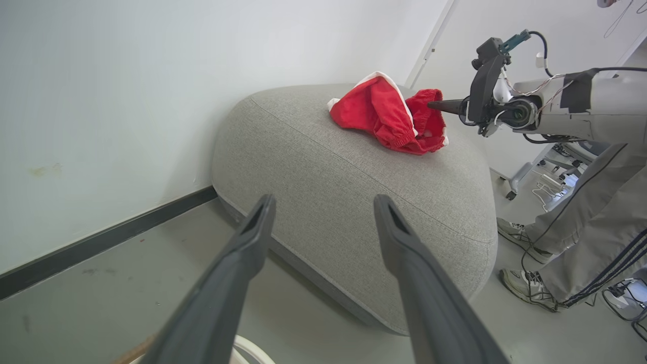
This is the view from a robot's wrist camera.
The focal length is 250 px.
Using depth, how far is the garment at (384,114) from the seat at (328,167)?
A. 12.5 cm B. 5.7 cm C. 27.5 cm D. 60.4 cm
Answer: A
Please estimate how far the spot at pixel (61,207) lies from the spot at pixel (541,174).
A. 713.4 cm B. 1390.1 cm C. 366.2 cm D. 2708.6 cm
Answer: C
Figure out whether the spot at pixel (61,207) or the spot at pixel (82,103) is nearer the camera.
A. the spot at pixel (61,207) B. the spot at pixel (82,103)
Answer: B
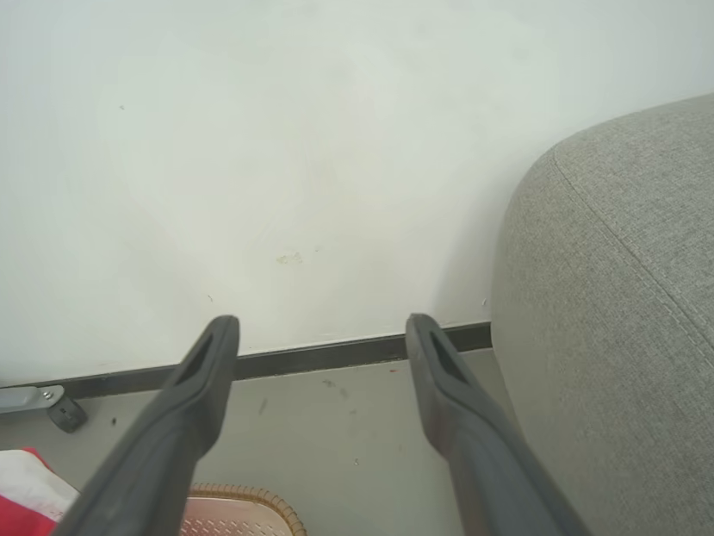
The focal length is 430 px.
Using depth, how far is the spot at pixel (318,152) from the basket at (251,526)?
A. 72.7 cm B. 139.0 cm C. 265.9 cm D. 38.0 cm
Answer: D
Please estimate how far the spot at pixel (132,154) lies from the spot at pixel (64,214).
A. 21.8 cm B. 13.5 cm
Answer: B
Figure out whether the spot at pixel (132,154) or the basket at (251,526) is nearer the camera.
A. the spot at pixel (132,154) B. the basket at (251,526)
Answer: B
